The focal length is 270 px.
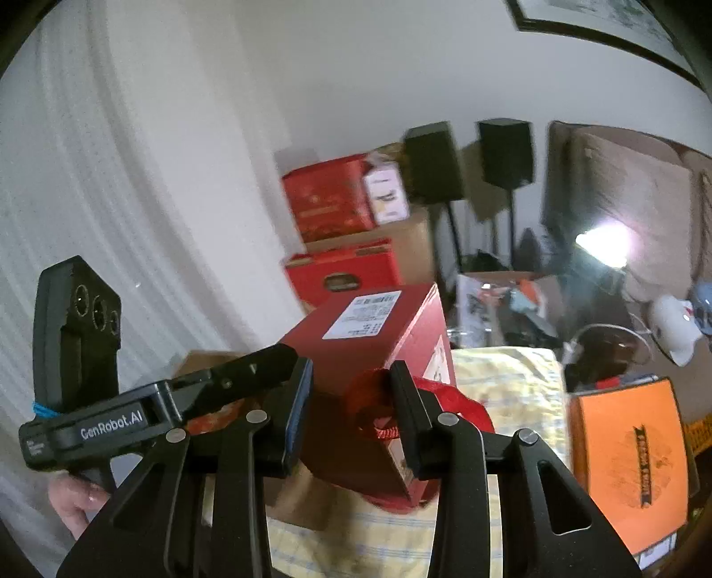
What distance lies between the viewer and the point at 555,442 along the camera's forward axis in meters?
0.26

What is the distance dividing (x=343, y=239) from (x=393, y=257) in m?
0.15

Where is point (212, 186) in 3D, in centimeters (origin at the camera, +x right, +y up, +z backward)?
(-28.1, 22.4, -48.6)

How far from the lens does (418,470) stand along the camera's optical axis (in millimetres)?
64

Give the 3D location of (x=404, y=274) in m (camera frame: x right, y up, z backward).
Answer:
(0.170, 0.062, -0.820)

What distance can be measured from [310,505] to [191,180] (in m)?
0.56

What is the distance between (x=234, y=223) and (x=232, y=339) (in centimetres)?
27.0

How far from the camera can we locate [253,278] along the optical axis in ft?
1.96

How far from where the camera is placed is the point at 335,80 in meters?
0.77

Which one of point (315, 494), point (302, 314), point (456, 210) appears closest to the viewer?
point (315, 494)

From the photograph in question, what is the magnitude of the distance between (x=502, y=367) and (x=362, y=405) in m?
0.38

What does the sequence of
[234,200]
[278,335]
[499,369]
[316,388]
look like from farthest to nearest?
[278,335] > [234,200] > [499,369] > [316,388]

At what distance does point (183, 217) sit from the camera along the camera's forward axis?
41.6 centimetres

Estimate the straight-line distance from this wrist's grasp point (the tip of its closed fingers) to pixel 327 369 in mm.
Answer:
11

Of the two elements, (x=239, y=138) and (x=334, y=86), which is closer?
(x=239, y=138)

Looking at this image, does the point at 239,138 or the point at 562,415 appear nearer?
the point at 562,415

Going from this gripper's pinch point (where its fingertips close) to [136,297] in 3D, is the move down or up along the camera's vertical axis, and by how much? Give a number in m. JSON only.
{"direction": "up", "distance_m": 0.032}

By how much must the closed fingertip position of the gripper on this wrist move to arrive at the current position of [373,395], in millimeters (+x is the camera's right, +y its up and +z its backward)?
(9, -6, 18)

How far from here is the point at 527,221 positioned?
0.92m

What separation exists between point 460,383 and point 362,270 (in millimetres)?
425

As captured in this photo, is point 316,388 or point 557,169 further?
point 557,169

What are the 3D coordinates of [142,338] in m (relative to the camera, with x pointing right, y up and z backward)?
(-0.435, -0.091, -0.453)

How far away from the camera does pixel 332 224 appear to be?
2.491ft

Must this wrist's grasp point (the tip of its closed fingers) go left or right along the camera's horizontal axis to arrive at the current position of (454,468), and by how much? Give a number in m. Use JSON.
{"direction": "right", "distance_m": 0.025}

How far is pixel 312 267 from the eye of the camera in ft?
2.53

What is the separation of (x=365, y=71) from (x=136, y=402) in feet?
3.52

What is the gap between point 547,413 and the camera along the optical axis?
29.4 centimetres
